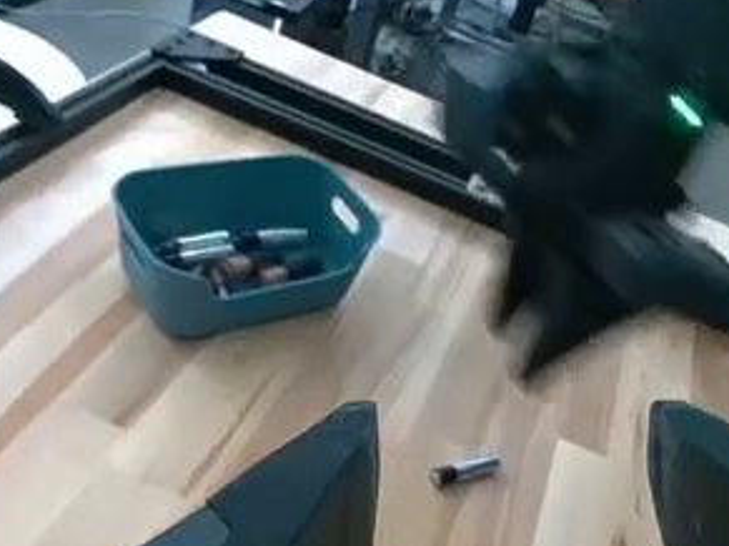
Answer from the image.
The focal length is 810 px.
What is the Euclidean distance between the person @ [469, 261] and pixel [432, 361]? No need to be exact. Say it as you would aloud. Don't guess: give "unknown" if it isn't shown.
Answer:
unknown
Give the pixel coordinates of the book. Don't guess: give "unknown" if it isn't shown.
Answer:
unknown
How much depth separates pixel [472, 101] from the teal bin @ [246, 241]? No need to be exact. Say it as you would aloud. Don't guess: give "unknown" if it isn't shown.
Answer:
two hundred sixty-nine millimetres
